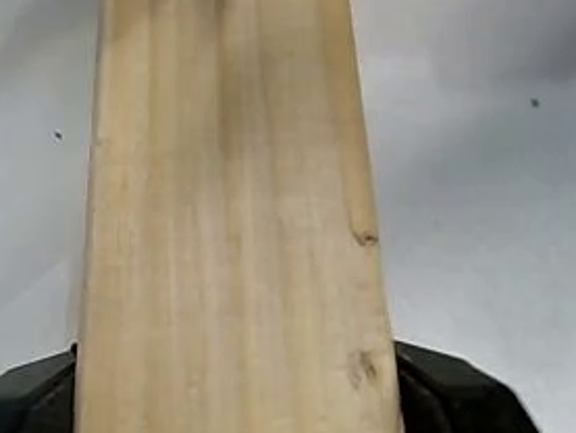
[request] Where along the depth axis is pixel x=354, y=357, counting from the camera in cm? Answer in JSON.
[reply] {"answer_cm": 7.6}
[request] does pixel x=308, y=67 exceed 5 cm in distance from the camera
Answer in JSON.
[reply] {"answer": true}
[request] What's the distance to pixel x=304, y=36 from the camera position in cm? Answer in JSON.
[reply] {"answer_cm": 10.3}
